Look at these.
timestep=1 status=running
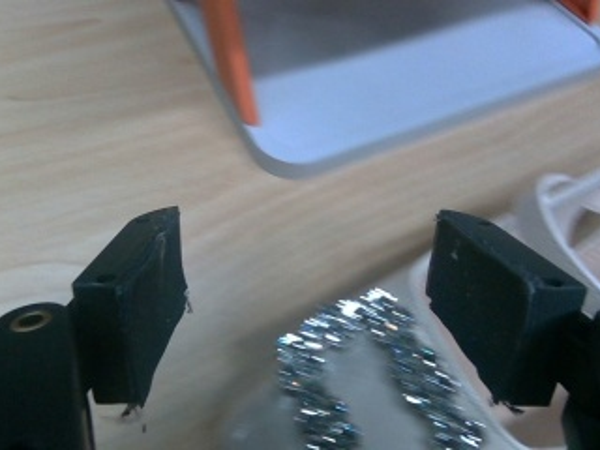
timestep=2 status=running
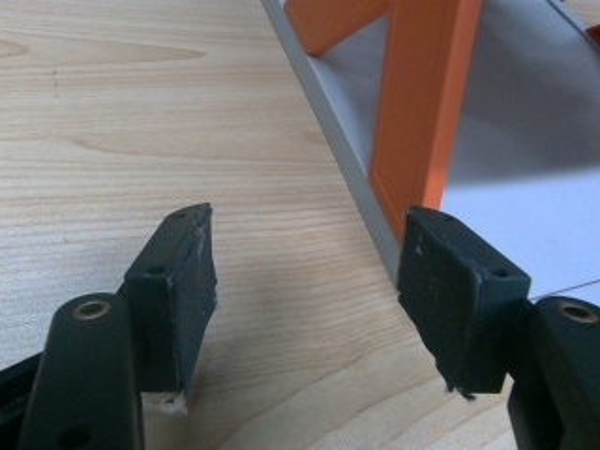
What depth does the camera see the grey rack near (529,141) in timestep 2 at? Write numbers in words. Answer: Twenty-one centimetres.
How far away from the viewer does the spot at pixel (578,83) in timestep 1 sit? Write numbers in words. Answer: Twenty-five centimetres.
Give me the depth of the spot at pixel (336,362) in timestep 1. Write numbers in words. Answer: Fifteen centimetres.
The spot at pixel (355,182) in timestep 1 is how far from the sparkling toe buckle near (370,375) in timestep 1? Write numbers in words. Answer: Nine centimetres.
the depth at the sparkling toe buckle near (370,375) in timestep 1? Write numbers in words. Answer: Fifteen centimetres.
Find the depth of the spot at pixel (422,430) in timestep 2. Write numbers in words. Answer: Twelve centimetres.
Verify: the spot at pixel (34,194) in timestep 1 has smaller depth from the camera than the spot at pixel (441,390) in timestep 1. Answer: No.
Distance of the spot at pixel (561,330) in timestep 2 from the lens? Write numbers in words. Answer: Seven centimetres.
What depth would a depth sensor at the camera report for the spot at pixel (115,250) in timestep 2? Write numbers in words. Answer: Twelve centimetres.
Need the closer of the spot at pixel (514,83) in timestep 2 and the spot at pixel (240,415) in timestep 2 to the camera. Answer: The spot at pixel (240,415) in timestep 2.
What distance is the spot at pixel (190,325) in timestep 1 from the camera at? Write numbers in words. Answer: Fifteen centimetres.
